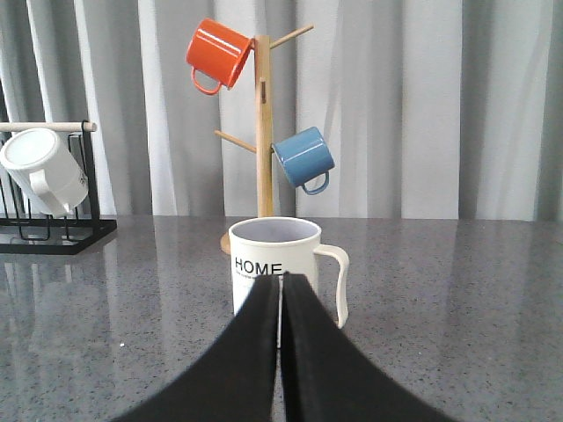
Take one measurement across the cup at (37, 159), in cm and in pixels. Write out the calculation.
Real span ≈ 11.9 cm
Opposite edges: (18, 134), (73, 206)
Span in pixels = sqrt((73 - 18)^2 + (206 - 134)^2) = 91 px
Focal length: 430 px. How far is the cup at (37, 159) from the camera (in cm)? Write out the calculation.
Distance from the camera = focal length * real span / span in pixels = 430 * 11.9 / 91 = 56.2 cm
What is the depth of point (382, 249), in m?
0.61
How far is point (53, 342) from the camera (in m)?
0.38
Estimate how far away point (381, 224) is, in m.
0.73
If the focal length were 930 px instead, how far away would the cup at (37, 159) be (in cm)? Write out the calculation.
Distance from the camera = focal length * real span / span in pixels = 930 * 11.9 / 91 = 121.6 cm
